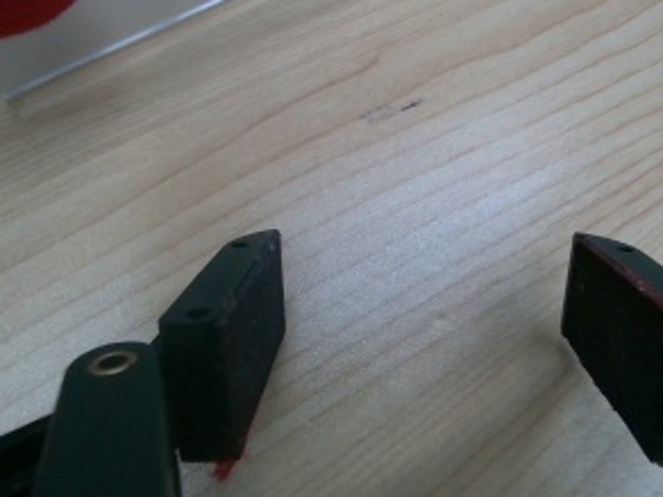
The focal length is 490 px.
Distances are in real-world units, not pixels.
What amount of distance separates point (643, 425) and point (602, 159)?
0.384 ft

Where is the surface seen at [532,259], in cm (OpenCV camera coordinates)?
(6.4, 0.4, 15.3)

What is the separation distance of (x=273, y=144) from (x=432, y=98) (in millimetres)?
61

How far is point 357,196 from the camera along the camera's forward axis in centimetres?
16.3

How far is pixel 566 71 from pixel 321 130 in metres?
0.10

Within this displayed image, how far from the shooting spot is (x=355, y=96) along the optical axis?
0.18 metres

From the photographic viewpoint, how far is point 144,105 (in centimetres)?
17.8

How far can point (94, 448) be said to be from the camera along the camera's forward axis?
0.185ft

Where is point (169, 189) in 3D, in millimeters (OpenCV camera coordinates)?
(-52, -19, 163)

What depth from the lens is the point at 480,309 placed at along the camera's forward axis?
14.7 cm

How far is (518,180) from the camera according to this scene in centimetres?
16.4

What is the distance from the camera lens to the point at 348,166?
0.550 ft

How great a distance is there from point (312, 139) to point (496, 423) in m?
0.11

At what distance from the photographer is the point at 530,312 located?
14.5cm

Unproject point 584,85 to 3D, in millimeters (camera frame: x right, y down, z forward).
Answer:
(97, -63, 179)

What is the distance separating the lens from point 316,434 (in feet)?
0.43

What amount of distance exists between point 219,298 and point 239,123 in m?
0.11

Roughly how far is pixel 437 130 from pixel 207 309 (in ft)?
0.40
